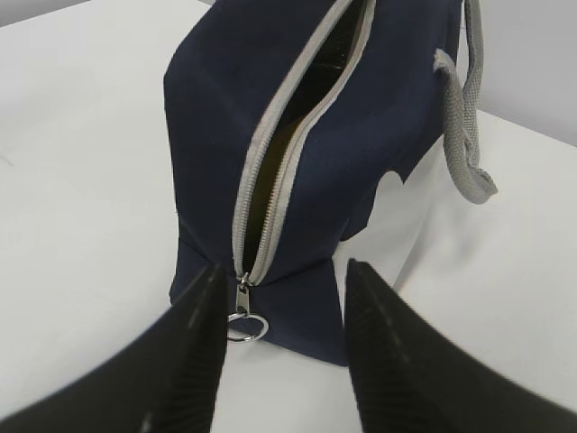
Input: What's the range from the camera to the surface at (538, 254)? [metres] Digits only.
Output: 0.387
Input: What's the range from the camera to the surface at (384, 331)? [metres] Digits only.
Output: 0.084
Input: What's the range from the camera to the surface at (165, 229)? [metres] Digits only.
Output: 0.393
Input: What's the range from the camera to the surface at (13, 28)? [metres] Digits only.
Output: 0.687
